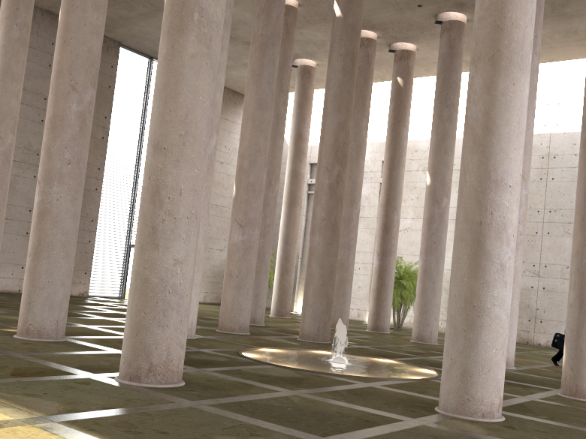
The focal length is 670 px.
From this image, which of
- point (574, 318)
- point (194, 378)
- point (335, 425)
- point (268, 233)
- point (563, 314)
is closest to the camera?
point (335, 425)

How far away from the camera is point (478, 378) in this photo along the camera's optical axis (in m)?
8.18

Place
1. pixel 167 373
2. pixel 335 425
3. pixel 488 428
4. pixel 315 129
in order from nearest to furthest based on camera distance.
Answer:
pixel 335 425, pixel 488 428, pixel 167 373, pixel 315 129

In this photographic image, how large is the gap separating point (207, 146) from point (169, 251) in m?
1.50

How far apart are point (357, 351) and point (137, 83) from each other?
1778 centimetres

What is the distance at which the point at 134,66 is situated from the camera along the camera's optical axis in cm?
2873

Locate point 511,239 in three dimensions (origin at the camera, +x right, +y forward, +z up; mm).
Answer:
(2801, 8442, -260)

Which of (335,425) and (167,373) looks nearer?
(335,425)

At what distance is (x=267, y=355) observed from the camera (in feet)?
42.3

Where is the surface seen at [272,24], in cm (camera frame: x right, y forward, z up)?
(-54, 1767, 512)

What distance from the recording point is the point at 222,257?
1286 inches

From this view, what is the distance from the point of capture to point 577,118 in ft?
82.4

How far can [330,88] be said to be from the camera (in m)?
17.5

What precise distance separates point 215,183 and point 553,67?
15.8 m

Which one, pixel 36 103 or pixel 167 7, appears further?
pixel 36 103

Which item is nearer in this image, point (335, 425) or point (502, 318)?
point (335, 425)

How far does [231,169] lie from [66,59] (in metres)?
21.0

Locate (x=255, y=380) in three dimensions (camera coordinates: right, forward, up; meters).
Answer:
(-0.54, 9.57, -2.32)

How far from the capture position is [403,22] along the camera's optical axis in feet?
73.8

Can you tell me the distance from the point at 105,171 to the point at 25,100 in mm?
4353

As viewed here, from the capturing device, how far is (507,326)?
8.40m

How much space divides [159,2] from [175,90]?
16067 mm

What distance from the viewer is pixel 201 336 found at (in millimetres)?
15273
